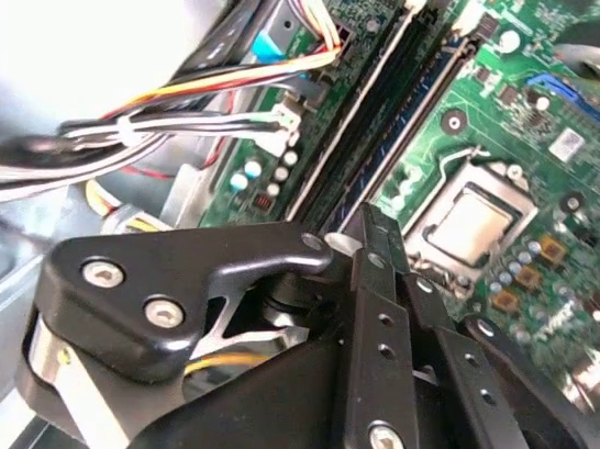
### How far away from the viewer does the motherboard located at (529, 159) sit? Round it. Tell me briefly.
Measured from the camera, the motherboard located at (529, 159) is 0.21 m away.

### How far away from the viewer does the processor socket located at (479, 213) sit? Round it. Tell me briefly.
Measured from the camera, the processor socket located at (479, 213) is 0.21 m away.

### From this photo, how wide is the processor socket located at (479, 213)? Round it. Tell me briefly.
The width across the processor socket located at (479, 213) works out to 0.06 m.

